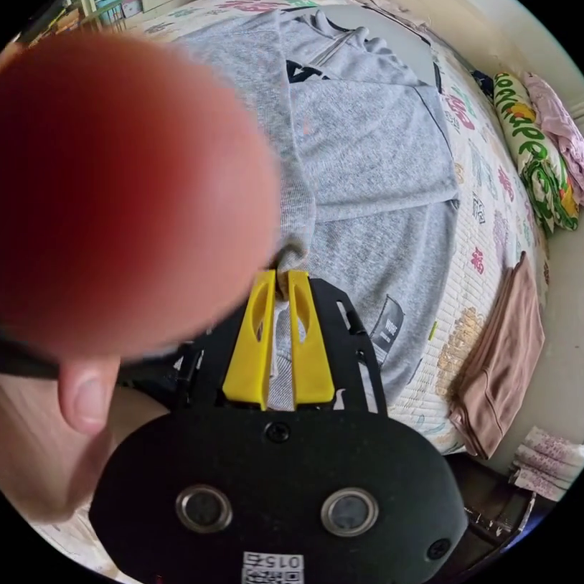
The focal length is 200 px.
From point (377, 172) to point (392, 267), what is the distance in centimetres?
17.4

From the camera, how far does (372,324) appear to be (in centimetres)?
30.7

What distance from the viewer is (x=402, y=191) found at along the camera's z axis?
0.33m

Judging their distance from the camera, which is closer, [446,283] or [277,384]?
[277,384]

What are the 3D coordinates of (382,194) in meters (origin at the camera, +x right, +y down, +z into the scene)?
(0.164, -0.170, 0.319)

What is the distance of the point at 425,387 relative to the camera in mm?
381

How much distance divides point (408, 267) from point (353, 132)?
0.27 meters

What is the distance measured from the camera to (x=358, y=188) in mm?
308

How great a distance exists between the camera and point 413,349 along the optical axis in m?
0.35

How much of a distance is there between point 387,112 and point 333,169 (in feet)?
0.85

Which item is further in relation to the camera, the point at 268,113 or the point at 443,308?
the point at 443,308

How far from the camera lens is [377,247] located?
0.32m

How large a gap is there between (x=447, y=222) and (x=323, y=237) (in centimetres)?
33.9

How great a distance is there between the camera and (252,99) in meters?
0.26

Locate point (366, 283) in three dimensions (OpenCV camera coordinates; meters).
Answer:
(0.118, -0.012, 0.312)

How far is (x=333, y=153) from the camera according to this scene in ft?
0.96

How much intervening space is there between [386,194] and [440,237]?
17.8 centimetres

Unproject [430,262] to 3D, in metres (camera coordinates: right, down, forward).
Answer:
(0.293, -0.058, 0.370)

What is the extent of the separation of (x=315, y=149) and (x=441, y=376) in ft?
1.81

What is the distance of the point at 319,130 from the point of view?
0.29 metres
